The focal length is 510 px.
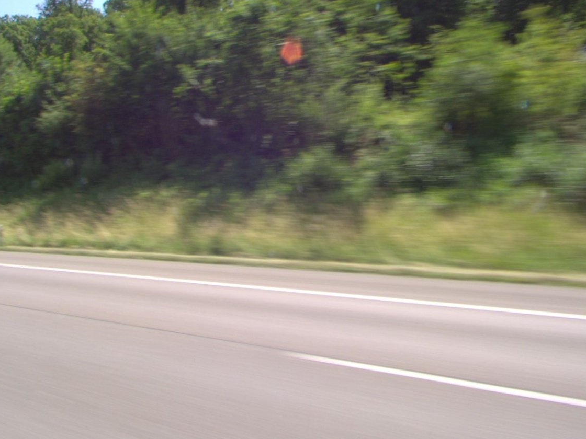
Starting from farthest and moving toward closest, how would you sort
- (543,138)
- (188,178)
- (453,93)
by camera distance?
1. (188,178)
2. (453,93)
3. (543,138)

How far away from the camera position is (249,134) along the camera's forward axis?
2586cm

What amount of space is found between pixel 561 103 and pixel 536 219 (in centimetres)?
719

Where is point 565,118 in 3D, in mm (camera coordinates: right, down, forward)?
(9979, -3581, 19645)

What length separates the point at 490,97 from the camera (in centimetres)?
2035

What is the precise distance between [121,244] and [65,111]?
14391 millimetres

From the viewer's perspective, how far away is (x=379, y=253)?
1510cm

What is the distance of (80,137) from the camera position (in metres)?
30.1

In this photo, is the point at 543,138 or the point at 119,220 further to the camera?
the point at 119,220

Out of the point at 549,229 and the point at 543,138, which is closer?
the point at 549,229

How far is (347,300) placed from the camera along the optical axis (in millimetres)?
8858

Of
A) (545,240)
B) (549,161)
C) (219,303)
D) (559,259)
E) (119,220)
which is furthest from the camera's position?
(119,220)

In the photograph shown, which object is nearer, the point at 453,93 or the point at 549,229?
the point at 549,229

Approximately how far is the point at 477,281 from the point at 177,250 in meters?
10.7

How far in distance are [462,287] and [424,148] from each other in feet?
30.6

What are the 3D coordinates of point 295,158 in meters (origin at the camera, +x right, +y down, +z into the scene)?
(0.07, -2.74, 23.97)

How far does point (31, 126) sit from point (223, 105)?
526 inches

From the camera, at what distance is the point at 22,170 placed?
109 feet

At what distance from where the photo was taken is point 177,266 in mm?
14069

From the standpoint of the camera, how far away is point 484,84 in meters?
18.5

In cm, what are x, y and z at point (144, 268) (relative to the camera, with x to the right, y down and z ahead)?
(-396, 126, 1337)

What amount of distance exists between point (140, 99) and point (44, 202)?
750cm

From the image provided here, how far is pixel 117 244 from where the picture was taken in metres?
20.1
